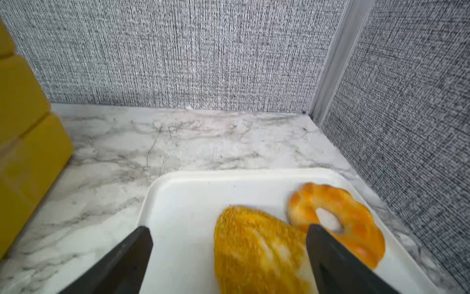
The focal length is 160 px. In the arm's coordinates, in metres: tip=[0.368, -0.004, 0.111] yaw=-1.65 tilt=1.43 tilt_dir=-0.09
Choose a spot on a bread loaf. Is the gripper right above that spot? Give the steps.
Bread loaf: pixel (254, 249)
Spot straight below the gripper: (224, 283)
Error right in the picture: about 0.024 m
Error up in the picture: about 0.018 m
Picture right, in the arm's axes = (cos(yaw), sin(yaw)) = (cos(-1.65), sin(-1.65)) = (-0.079, -0.997)
Picture up, in the arm's axes = (-sin(yaw), cos(yaw)) = (0.997, -0.079)
Move = error right * picture right + error up * picture up = 0.024 * (-0.079, -0.997) + 0.018 * (0.997, -0.079) = (0.016, -0.025) m
Goal = tip + move = (0.368, -0.004) + (0.016, -0.025) = (0.384, -0.029) m
Distance to move = sqrt(0.016^2 + (-0.025)^2) = 0.030 m
Lined up (within 0.02 m)? 0.030 >= 0.02, so no
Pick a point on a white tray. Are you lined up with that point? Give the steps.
White tray: pixel (178, 198)
Spot straight below the gripper: (224, 283)
Error right in the picture: about -0.068 m
Error up in the picture: about 0.101 m
Picture right, in the arm's axes = (cos(yaw), sin(yaw)) = (cos(-1.65), sin(-1.65)) = (-0.079, -0.997)
Picture up, in the arm's axes = (-sin(yaw), cos(yaw)) = (0.997, -0.079)
Move = error right * picture right + error up * picture up = -0.068 * (-0.079, -0.997) + 0.101 * (0.997, -0.079) = (0.106, 0.060) m
Goal = tip + move = (0.368, -0.004) + (0.106, 0.060) = (0.474, 0.056) m
Distance to move = sqrt(0.106^2 + 0.060^2) = 0.122 m
Lined up (within 0.02 m)? 0.122 >= 0.02, so no
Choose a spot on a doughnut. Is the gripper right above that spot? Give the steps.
Doughnut: pixel (338, 216)
Spot straight below the gripper: (224, 283)
Error right in the picture: about 0.146 m
Error up in the picture: about 0.077 m
Picture right, in the arm's axes = (cos(yaw), sin(yaw)) = (cos(-1.65), sin(-1.65)) = (-0.079, -0.997)
Picture up, in the arm's axes = (-sin(yaw), cos(yaw)) = (0.997, -0.079)
Move = error right * picture right + error up * picture up = 0.146 * (-0.079, -0.997) + 0.077 * (0.997, -0.079) = (0.065, -0.152) m
Goal = tip + move = (0.368, -0.004) + (0.065, -0.152) = (0.433, -0.156) m
Distance to move = sqrt(0.065^2 + (-0.152)^2) = 0.165 m
Lined up (within 0.02 m)? 0.165 >= 0.02, so no
